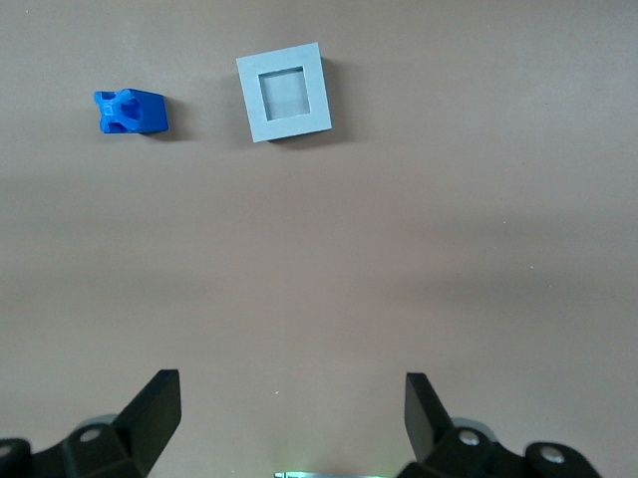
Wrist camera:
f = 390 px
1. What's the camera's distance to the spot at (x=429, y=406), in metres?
~0.115 metres
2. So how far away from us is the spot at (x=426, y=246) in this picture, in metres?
~0.539 metres
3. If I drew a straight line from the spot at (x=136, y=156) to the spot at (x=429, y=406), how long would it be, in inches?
~20.7 inches
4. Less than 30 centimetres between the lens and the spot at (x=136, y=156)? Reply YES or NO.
NO
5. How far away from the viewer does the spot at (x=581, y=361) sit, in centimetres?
~57.5 centimetres
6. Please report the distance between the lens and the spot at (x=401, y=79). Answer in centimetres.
~48.4 centimetres
